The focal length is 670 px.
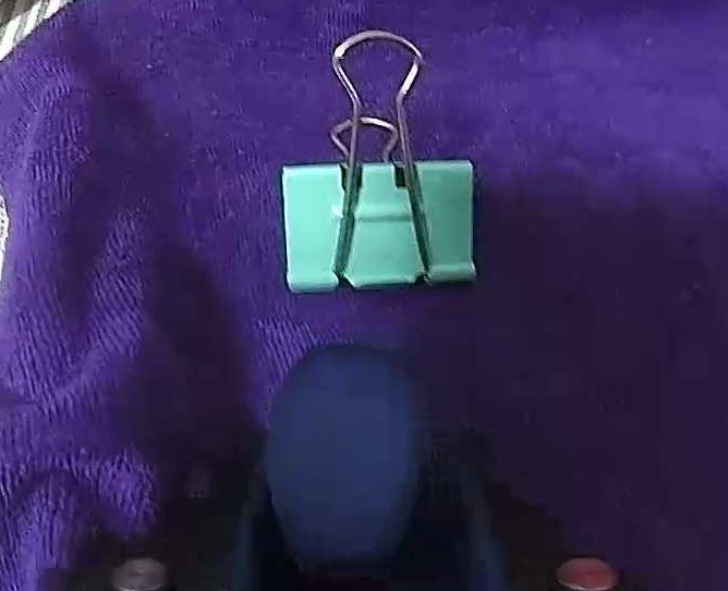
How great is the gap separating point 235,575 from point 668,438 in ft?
0.318

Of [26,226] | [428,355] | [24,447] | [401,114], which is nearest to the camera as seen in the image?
[24,447]

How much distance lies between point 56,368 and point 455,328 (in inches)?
3.25

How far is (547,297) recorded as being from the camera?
149mm

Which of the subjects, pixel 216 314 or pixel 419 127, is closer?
pixel 216 314

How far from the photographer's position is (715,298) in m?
0.150

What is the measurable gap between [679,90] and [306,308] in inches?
5.47

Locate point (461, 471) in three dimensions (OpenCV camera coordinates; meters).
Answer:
(0.016, 0.029, 0.105)

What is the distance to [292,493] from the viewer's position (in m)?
0.098

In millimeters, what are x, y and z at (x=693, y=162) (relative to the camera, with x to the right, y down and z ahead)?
(95, -38, 174)

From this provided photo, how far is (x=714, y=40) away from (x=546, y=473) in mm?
170

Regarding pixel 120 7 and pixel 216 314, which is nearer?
pixel 216 314

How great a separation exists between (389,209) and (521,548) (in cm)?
8.0

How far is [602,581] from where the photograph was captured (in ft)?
0.251

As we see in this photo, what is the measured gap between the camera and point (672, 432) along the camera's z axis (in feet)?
0.434

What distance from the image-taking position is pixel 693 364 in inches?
5.54

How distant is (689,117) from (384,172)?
0.109 metres

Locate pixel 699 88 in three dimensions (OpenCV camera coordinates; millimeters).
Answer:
(109, -67, 191)

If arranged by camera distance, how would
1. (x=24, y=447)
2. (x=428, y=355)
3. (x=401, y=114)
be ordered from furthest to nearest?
(x=401, y=114) → (x=428, y=355) → (x=24, y=447)

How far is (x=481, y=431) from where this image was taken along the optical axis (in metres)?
0.132

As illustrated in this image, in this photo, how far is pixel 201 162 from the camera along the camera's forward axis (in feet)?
0.520

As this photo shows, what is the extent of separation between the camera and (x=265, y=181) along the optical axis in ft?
0.534

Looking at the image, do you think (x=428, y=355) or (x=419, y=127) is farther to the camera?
(x=419, y=127)
